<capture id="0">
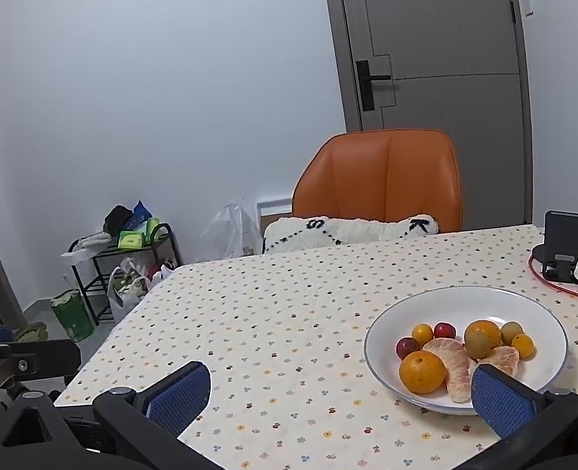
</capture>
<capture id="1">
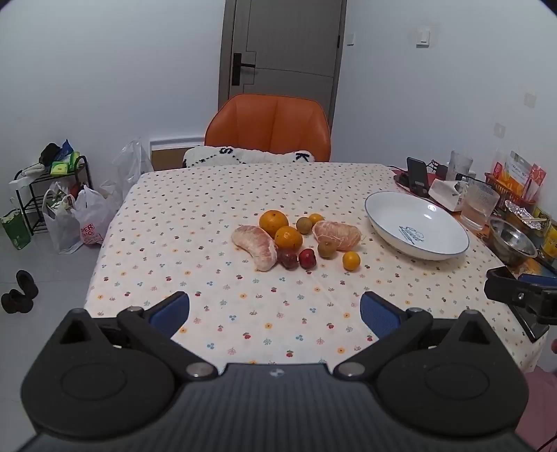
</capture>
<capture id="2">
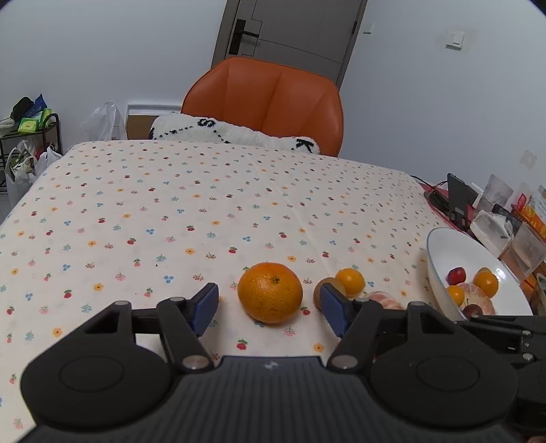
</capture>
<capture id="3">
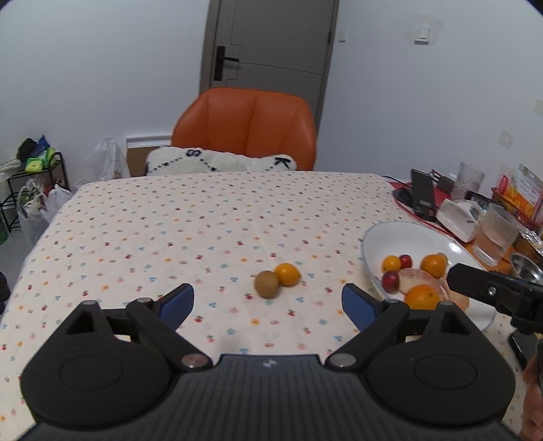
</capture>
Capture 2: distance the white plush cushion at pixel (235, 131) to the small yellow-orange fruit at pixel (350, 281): 0.57m
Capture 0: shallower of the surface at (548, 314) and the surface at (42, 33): the surface at (548, 314)
